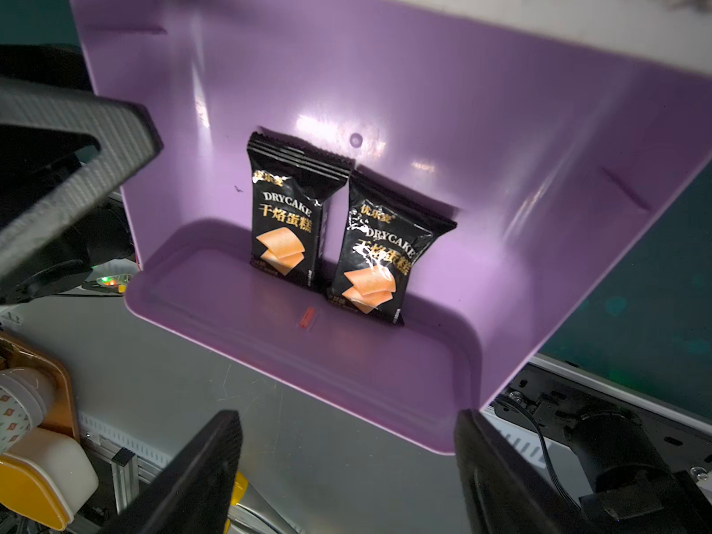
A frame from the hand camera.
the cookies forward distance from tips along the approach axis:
0.113m
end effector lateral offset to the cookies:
0.026m to the right
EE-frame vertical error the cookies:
0.004m up
